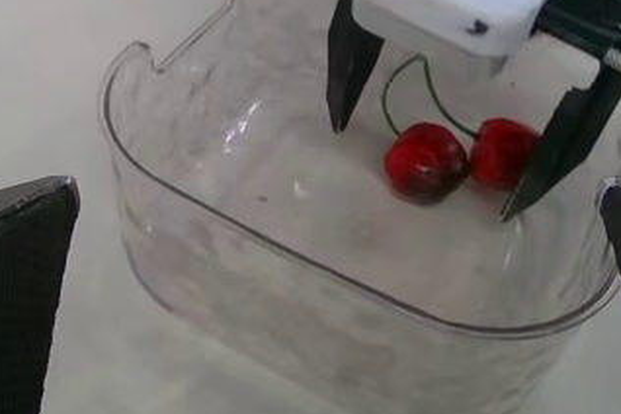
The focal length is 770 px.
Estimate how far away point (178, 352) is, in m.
0.235
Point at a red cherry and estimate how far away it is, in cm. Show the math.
Location: (426, 163)
Edges: (397, 192), (454, 136)
Apparent span = sqrt((454 - 397)^2 + (192 - 136)^2) = 80 px
Physical span ≈ 3.0 cm
Distance = focal length * physical span / apparent span = 770 * 3.0 / 80 = 28.9 cm
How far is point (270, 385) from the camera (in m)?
0.231
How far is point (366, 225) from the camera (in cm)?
28.0
